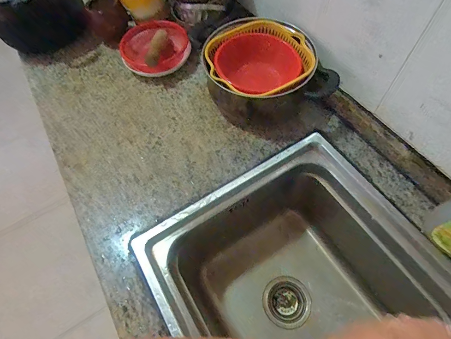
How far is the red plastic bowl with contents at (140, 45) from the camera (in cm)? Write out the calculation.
Edges: (118, 48), (191, 48)
Real size ≈ 18.9 cm
Size in pixels = 191 - 118 = 73 px
Focal length ≈ 280 px
Depth = focal length × real size / size in pixels = 280 × 18.9 / 73 = 72.5 cm
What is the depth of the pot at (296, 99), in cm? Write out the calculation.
Edges: (206, 77), (339, 77)
Real size ≈ 29.2 cm
Size in pixels = 339 - 206 = 133 px
Depth = focal length × real size / size in pixels = 280 × 29.2 / 133 = 61.5 cm
